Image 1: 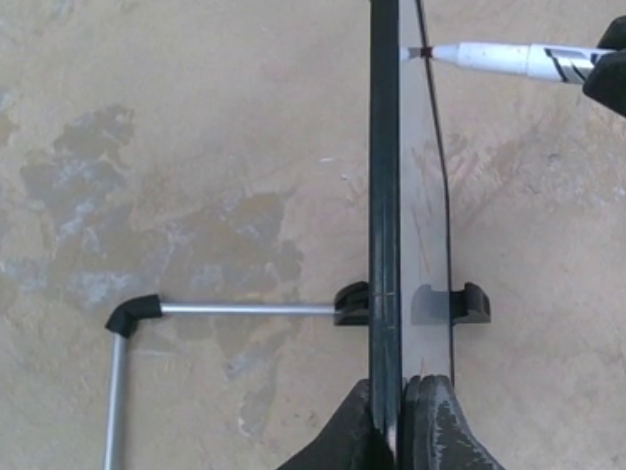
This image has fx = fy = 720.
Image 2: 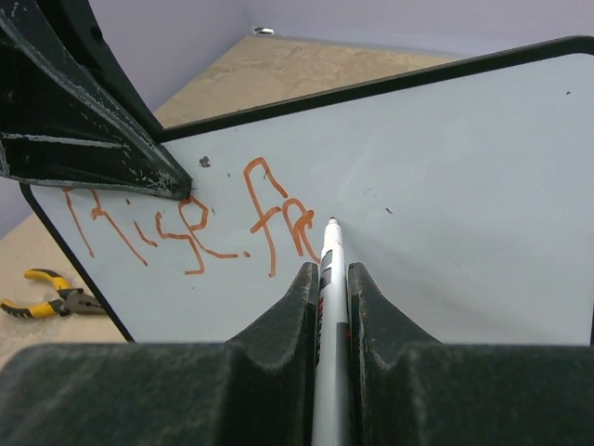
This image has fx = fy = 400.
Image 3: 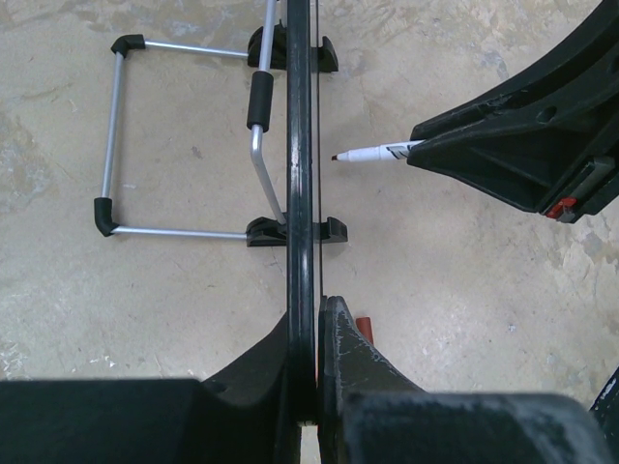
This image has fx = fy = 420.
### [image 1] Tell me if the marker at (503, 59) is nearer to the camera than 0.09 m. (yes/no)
no

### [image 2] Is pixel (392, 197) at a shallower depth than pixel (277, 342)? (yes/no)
no

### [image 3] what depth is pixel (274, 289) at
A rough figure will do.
approximately 0.31 m

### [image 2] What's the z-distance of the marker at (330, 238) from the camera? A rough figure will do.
approximately 0.17 m

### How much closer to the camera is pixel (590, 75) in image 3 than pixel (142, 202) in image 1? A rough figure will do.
0.20 m

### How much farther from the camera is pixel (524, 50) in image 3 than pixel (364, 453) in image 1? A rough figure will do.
0.30 m

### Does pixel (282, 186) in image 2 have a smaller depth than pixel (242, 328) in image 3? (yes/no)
yes

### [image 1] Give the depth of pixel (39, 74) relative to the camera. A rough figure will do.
approximately 0.38 m

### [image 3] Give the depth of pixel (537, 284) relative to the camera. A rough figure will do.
approximately 0.35 m

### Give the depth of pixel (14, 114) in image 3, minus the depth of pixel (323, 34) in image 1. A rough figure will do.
-0.09 m

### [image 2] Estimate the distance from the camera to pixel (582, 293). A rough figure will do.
approximately 0.19 m

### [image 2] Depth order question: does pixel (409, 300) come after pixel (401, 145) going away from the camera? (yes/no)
yes

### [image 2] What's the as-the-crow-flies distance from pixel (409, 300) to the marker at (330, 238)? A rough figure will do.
approximately 0.07 m

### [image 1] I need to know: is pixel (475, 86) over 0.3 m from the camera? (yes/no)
yes

